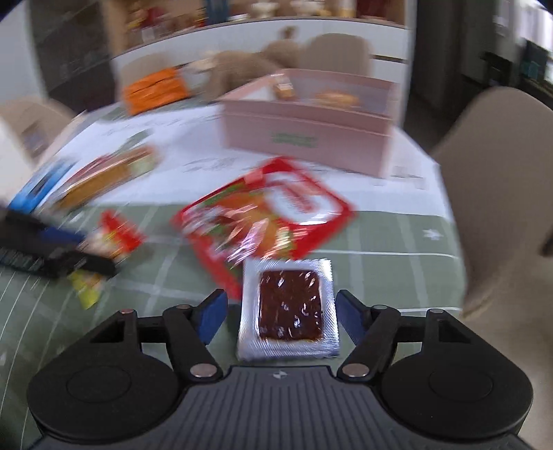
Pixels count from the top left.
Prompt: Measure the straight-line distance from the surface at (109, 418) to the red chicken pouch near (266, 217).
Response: approx 167 mm

